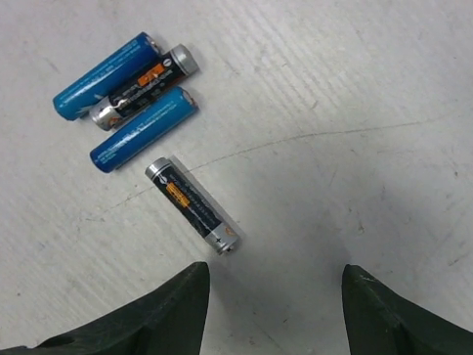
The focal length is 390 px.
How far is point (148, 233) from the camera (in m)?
0.154
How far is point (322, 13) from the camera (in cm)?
13.3
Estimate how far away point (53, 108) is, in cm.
14.8
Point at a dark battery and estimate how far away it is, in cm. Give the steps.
Pixel: (148, 85)
Edge pixels: (96, 123), (191, 54)
Apparent span = sqrt((191 - 96)^2 + (123 - 54)^2) = 117 px
Physical span: about 4.3 cm
Depth = focal length * physical span / apparent span = 390 * 4.3 / 117 = 14.3 cm
